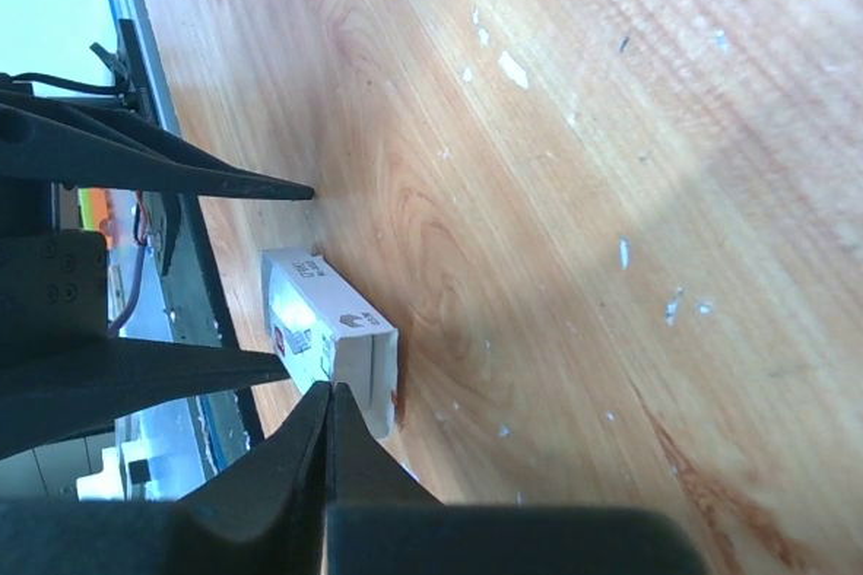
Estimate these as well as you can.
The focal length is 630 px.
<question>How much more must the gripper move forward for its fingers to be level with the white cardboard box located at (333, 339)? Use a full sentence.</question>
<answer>Counting only the direction the gripper points, the white cardboard box is ahead of the jaw tips by 9 millimetres.</answer>
